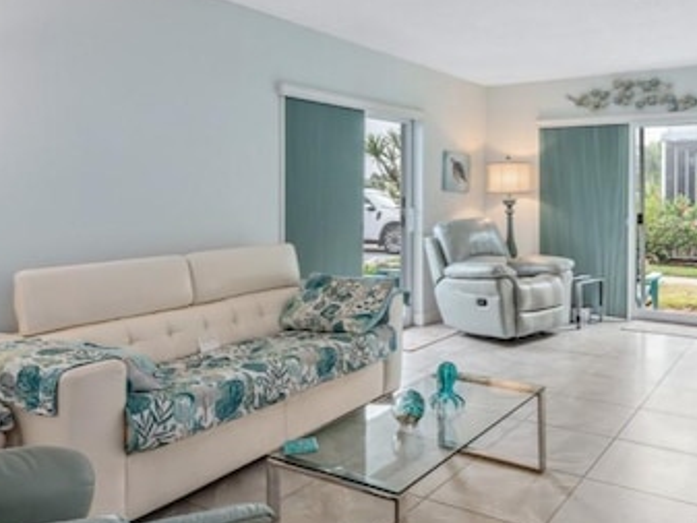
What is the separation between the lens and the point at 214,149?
3.85 m

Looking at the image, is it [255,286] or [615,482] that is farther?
[255,286]

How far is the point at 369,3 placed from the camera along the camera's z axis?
372 centimetres

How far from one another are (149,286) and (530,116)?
4359 millimetres

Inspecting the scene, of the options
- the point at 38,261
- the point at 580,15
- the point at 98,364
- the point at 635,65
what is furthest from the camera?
the point at 635,65

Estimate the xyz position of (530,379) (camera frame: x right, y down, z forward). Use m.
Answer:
(1.24, 0.78, 4.12)

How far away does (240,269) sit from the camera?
3740 mm

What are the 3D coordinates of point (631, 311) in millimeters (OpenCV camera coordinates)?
(2756, 485, 5704)

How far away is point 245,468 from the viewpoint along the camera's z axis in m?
3.08

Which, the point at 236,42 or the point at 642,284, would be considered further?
the point at 642,284

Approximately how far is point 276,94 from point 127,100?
1.05m

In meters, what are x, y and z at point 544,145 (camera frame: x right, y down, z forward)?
(2.05, -1.20, 6.07)

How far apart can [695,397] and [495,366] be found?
135cm

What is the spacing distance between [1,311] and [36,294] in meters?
0.27

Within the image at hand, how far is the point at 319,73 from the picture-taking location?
4.50 meters

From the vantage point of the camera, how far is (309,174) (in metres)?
4.54

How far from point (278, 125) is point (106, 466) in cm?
242

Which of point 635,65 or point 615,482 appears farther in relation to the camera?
point 635,65

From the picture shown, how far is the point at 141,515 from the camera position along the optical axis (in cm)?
267

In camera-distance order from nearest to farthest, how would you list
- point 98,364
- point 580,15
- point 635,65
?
point 98,364, point 580,15, point 635,65

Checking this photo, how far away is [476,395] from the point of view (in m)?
2.96

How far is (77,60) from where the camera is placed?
10.6 ft

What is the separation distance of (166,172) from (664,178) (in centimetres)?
448
